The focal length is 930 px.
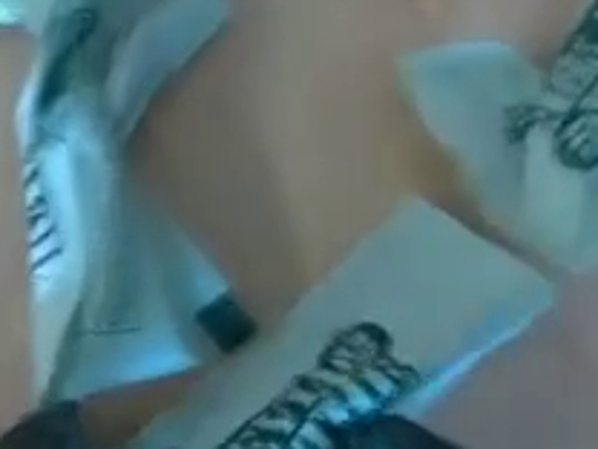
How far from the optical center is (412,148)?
11.6 cm

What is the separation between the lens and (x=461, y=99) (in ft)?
0.376

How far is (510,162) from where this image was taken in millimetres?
114

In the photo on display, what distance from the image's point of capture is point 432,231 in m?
0.112

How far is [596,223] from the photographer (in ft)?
0.365

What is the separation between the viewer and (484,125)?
114 millimetres

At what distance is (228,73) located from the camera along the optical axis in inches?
4.49

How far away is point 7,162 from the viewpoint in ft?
0.355
